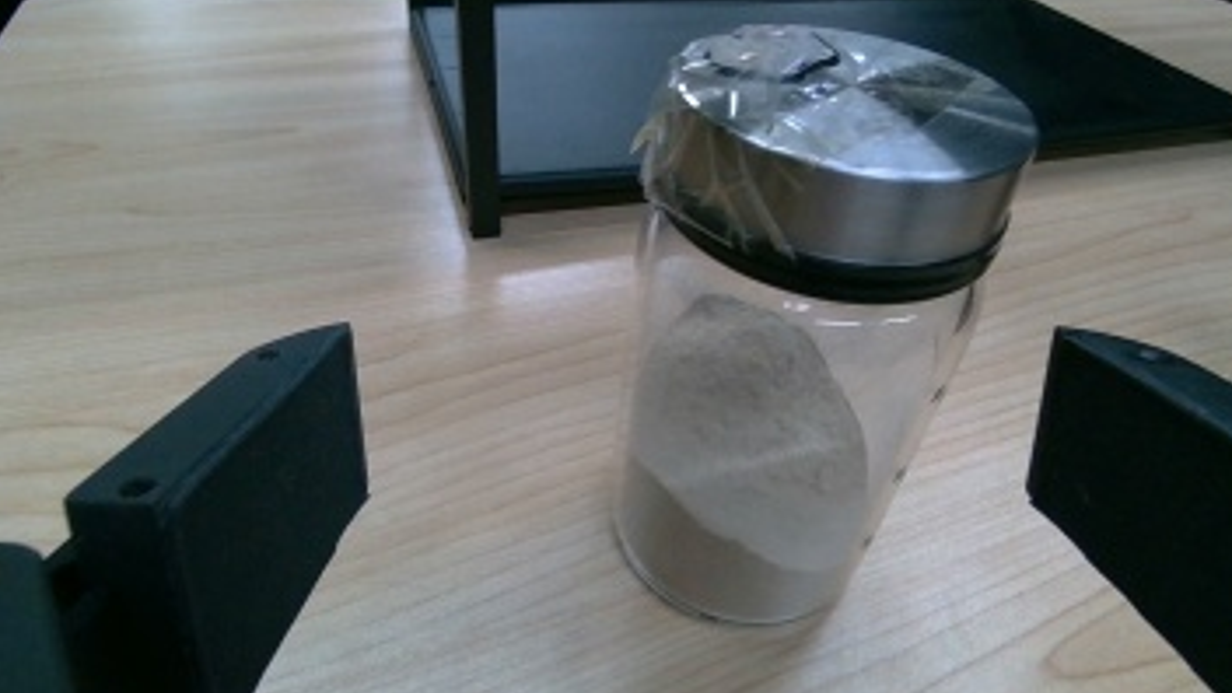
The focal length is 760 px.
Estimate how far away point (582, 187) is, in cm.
26.9
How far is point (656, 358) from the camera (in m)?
0.131
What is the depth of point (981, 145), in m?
0.103
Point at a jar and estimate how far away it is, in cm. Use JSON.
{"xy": [834, 145], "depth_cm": 9.9}
